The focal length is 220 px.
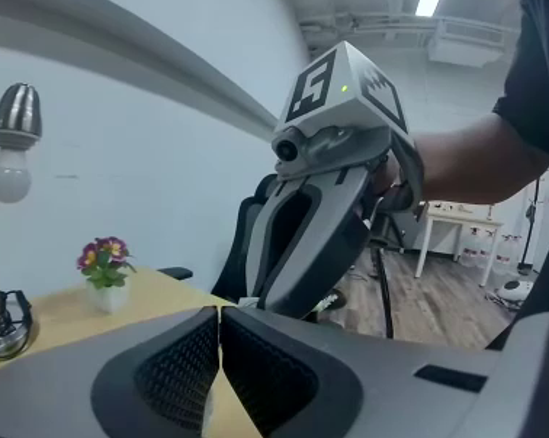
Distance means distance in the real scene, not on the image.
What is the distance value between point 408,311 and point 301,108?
89.85 inches

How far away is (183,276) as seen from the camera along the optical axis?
77.3 cm

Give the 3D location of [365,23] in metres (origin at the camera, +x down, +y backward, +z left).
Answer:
(-2.639, -2.419, -1.441)

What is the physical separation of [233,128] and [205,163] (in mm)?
410

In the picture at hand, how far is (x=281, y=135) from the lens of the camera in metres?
0.168

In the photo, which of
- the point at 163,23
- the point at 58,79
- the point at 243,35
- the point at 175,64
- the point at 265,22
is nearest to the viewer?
the point at 58,79

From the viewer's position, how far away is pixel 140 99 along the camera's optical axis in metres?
0.652

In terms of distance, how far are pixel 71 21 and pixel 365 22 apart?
11.612ft

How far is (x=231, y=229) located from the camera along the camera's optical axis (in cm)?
156.3

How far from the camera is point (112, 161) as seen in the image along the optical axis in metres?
0.595

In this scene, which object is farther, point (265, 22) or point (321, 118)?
point (265, 22)

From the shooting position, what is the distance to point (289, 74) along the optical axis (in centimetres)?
209.1

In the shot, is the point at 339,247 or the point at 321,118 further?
the point at 321,118

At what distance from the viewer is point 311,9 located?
2177 millimetres

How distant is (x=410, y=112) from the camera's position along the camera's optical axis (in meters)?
3.034

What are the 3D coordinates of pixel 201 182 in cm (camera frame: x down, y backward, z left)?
(-19.9, -112.5, 39.2)

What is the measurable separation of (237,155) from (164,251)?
0.872 metres

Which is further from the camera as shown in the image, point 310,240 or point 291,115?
point 291,115

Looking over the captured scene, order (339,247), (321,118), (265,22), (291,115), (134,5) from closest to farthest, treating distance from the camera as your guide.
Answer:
(339,247)
(321,118)
(291,115)
(134,5)
(265,22)

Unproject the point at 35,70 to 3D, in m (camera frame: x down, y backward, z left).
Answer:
(-0.394, -0.278, 0.607)

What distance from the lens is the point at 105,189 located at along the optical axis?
0.587m

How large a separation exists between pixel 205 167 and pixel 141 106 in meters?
0.517

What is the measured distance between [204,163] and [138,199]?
47.7 cm
